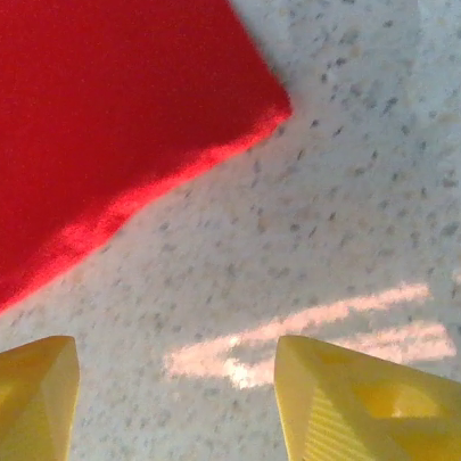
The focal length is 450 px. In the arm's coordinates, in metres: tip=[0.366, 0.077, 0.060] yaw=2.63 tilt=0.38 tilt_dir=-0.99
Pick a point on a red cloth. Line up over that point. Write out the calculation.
Red cloth: at (19, 76)
Where the gripper would land: (228, 260)
Error right in the image ≈ -0.068 m
Error up in the image ≈ 0.055 m
Image right, in the arm's axes = (cos(yaw), sin(yaw)) = (cos(2.63), sin(2.63)) = (-0.872, 0.490)
Image up, in the arm's axes = (-sin(yaw), cos(yaw)) = (-0.490, -0.872)
Move = error right · image right + error up · image up = -0.068 · (-0.872, 0.490) + 0.055 · (-0.490, -0.872) = (0.032, -0.081) m
New position = tip + move = (0.366, 0.077) + (0.032, -0.081) = (0.398, -0.004) m
Length of the move = √(0.032² + (-0.081)²) = 0.087 m
Lined up before the move (within 0.02 m)? 0.087 ≥ 0.02, so no
